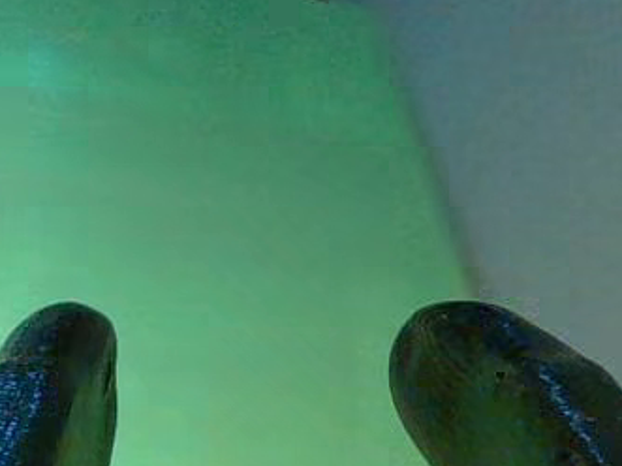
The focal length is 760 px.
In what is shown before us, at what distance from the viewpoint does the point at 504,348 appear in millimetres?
84

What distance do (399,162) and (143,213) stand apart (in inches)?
7.20

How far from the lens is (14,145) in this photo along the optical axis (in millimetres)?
412

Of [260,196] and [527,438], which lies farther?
[260,196]

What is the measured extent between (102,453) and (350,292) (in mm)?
318

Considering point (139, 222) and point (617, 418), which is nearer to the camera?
point (617, 418)

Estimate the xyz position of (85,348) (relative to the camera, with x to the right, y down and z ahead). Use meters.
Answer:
(-0.025, 0.013, 0.083)

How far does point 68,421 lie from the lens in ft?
0.226

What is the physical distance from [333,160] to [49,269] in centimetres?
20.5

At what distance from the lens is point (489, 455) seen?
0.276 ft

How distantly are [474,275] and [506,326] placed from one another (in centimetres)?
36.7

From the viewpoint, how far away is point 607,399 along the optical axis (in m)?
0.075

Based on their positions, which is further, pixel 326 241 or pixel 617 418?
pixel 326 241

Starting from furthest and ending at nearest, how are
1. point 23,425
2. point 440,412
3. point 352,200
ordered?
point 352,200
point 440,412
point 23,425

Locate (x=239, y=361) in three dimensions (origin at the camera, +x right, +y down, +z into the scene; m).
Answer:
(-0.033, 0.059, 0.346)

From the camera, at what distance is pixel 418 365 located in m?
0.101

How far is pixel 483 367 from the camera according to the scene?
0.086 metres

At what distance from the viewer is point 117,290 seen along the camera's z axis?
356 mm

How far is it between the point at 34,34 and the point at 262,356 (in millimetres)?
295

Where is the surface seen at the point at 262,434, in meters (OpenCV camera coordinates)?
(-0.021, 0.086, 0.320)

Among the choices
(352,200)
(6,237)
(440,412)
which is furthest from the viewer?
(352,200)

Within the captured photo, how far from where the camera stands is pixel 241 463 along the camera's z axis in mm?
307

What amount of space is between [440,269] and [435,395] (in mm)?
348
